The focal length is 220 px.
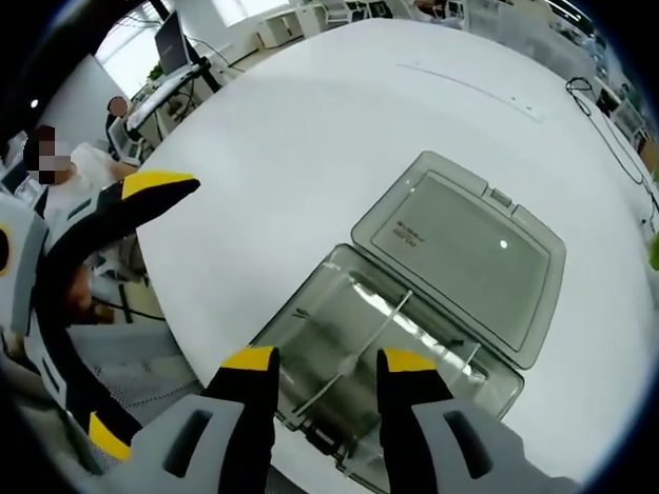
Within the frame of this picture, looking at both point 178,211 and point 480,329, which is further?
point 178,211

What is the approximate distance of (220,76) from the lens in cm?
187.3

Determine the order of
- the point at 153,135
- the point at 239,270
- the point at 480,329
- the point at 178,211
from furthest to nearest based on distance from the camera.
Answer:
the point at 153,135 > the point at 178,211 > the point at 239,270 > the point at 480,329

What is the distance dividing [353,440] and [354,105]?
38.7 centimetres

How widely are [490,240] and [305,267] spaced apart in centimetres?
15.8

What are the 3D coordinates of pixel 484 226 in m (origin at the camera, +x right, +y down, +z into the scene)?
(0.123, -0.016, 0.145)

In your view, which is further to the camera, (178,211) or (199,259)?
(178,211)

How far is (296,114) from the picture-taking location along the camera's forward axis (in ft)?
0.97

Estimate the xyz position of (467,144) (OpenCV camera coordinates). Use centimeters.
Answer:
(16.2, -12.1, 20.5)

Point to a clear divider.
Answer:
[381,324]

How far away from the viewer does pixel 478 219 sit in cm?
14.9

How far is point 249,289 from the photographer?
20.0 cm

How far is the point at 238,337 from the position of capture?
0.601 feet

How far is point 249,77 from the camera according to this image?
453mm

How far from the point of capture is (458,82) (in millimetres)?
260

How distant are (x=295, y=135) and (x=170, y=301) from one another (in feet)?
0.89

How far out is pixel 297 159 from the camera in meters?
0.25

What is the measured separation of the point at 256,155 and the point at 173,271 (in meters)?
0.19
